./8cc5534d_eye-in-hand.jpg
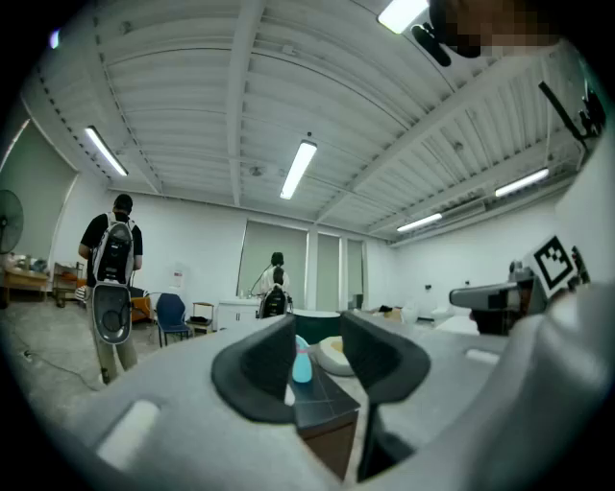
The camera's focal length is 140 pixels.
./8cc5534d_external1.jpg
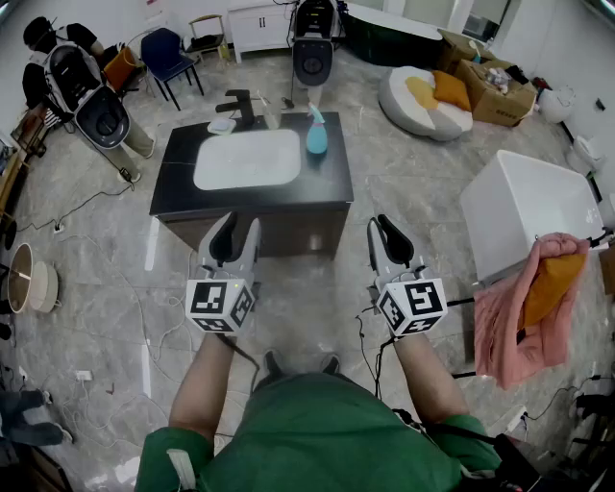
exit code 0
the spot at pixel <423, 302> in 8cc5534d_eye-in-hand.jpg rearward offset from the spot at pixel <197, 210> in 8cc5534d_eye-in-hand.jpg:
2.4 ft.
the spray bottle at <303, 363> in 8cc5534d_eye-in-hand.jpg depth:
1.6 ft.
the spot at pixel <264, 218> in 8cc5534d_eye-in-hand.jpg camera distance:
10.8 ft.
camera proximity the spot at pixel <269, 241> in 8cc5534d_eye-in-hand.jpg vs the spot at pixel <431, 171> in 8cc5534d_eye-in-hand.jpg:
The spot at pixel <431, 171> in 8cc5534d_eye-in-hand.jpg.
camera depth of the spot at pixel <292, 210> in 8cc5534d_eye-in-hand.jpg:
10.8 ft.
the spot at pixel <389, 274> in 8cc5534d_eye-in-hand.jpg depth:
13.8 ft.
